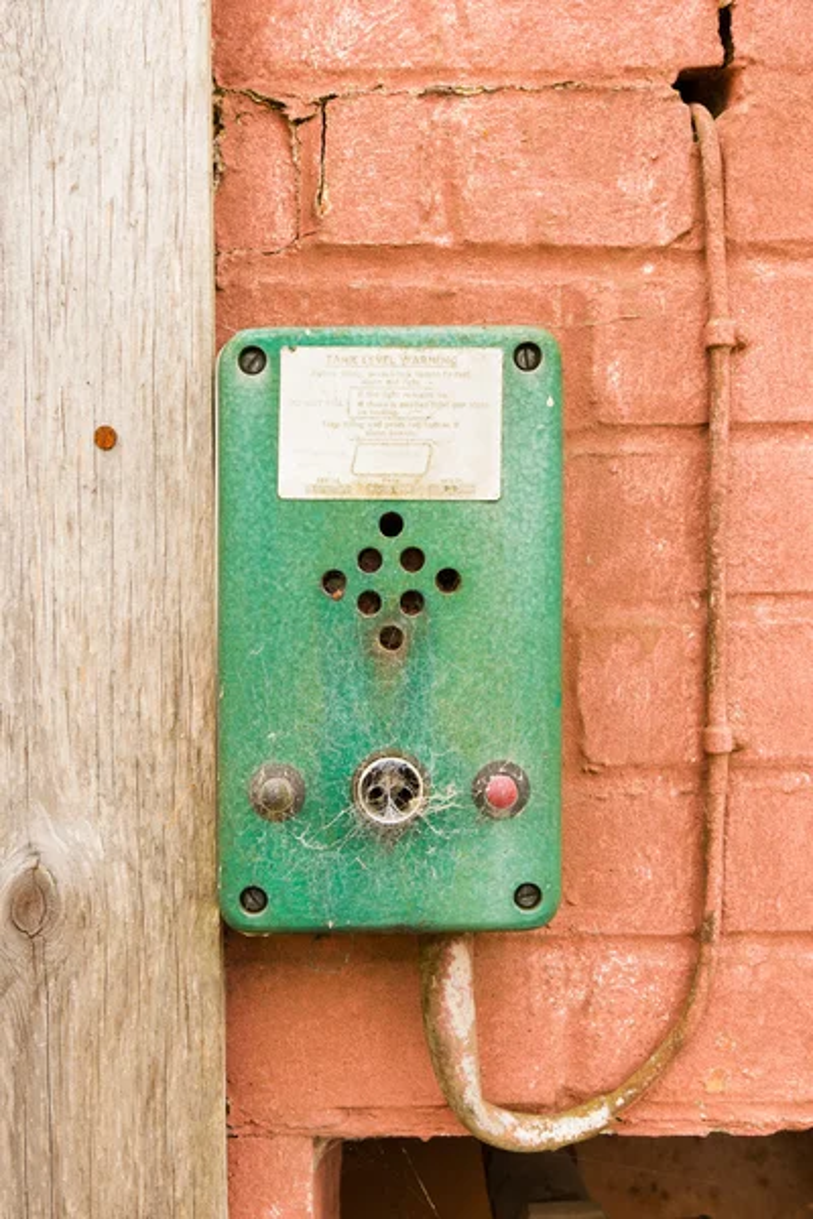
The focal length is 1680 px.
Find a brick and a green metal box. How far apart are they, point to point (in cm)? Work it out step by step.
Brick: at (513, 167), depth ≈ 79.1 cm
Green metal box: at (389, 628), depth ≈ 74.6 cm
Difference in the image plane ≈ 22.4 cm
Depth difference = 79.1 − 74.6 = 4.5 cm
Total distance = √(difference in the image plane² + depth difference²) = √(22.4² + 4.5²) = 22.8 cm
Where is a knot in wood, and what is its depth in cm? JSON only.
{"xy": [31, 901], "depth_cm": 77.8}
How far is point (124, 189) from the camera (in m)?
0.776
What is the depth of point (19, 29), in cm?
77.3
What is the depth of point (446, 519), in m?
0.745
